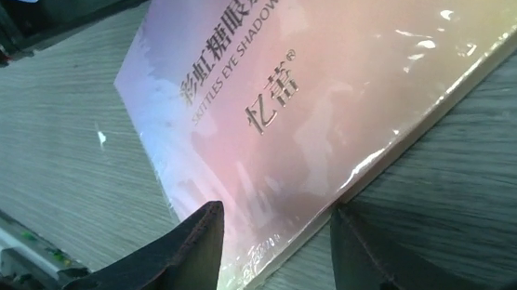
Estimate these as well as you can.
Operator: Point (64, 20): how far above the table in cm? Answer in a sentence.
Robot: Its height is 5.1 centimetres.
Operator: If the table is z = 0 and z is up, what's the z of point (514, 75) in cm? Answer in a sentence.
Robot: Its height is 0.0 centimetres.
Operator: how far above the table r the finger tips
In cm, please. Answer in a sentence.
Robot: I'd estimate 1.7 centimetres.
